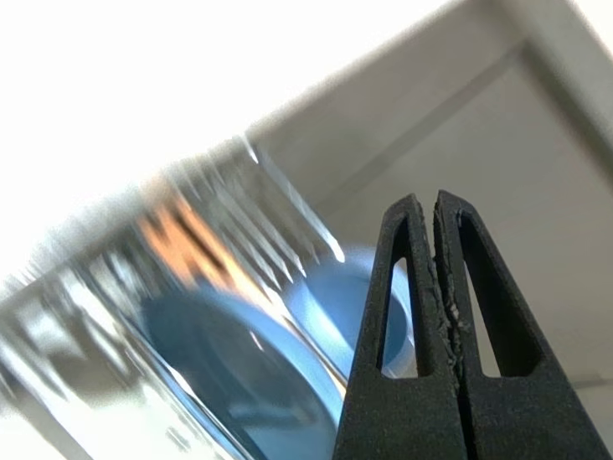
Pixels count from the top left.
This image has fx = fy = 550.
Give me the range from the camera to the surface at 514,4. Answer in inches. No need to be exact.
Roughly 13 in
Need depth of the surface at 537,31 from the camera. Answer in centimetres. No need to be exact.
Roughly 34 cm
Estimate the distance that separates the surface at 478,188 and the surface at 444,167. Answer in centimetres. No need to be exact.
Roughly 4 cm
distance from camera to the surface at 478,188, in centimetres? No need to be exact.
Roughly 46 cm
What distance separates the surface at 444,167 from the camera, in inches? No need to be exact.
Roughly 19 in
